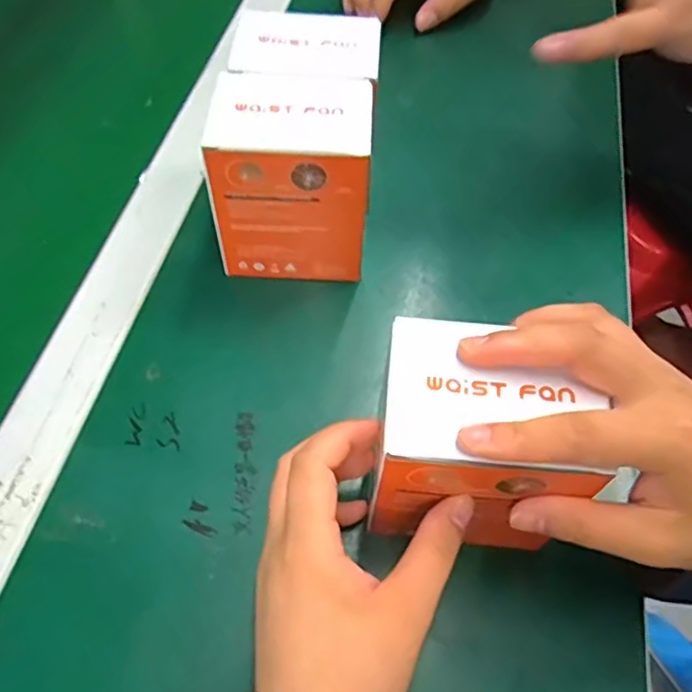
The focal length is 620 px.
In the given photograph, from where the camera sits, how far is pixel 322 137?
12.57 inches

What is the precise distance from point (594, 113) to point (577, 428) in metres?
0.389

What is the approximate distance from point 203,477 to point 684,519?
0.220 metres

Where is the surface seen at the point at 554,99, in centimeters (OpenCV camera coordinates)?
(17.6, -20.9, 52.6)

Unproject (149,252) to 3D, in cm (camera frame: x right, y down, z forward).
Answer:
(-12.7, -6.1, 40.1)

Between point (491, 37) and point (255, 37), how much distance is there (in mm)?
294

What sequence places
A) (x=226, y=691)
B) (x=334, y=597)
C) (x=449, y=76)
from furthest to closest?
(x=449, y=76) → (x=226, y=691) → (x=334, y=597)

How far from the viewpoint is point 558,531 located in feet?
0.790

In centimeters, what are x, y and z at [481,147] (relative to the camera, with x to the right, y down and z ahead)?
(11.4, -16.6, 52.0)

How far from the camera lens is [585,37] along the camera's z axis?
344mm

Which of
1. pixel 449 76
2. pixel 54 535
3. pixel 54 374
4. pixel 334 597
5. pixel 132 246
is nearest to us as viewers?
pixel 334 597

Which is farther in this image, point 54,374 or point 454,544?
point 54,374

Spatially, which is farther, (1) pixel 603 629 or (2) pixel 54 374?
(2) pixel 54 374

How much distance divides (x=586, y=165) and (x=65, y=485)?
42.4 centimetres

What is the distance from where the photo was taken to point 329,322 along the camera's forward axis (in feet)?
1.257

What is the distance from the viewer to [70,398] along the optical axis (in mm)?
346

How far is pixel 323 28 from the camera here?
1.229 feet

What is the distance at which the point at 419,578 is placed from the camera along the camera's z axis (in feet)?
0.765

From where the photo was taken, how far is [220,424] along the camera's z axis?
0.340 metres

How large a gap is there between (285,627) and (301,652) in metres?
0.010

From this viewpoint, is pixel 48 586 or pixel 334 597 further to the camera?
pixel 48 586

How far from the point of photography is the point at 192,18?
39.67 inches

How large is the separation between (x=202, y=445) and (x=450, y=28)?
0.444 m
